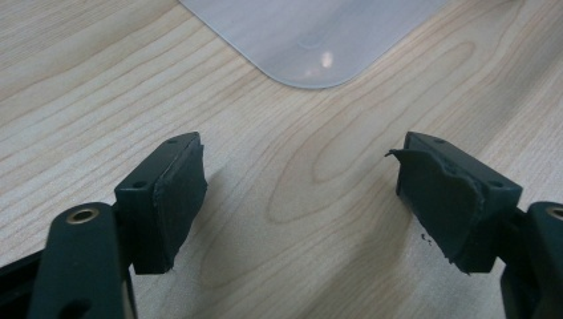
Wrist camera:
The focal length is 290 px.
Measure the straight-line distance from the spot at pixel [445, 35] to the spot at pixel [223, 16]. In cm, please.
10.9 centimetres
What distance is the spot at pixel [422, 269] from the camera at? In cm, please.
9.4 centimetres
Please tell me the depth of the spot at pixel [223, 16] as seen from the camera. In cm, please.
14.1 centimetres
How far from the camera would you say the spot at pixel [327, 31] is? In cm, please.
13.8 centimetres
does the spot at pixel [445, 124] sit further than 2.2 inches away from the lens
Yep
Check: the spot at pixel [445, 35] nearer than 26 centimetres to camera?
Yep
